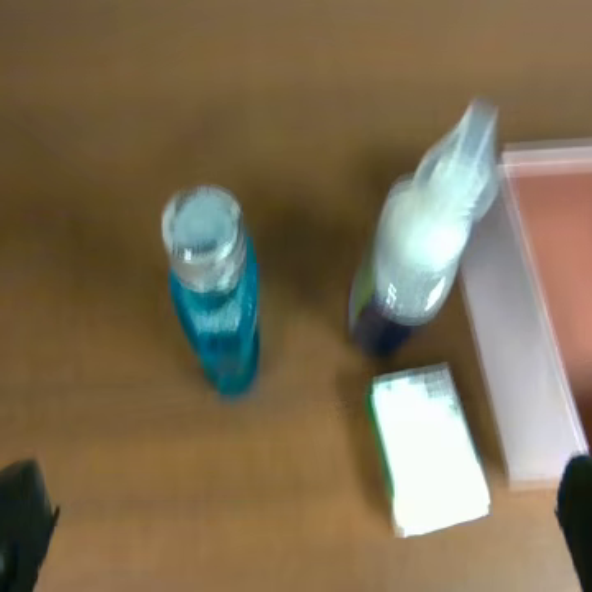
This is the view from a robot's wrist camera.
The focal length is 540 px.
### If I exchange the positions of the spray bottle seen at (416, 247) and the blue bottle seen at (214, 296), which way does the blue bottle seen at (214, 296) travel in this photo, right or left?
right

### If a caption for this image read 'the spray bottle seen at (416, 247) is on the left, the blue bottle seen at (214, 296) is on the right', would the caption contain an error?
yes

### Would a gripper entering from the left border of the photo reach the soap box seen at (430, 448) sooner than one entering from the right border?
no

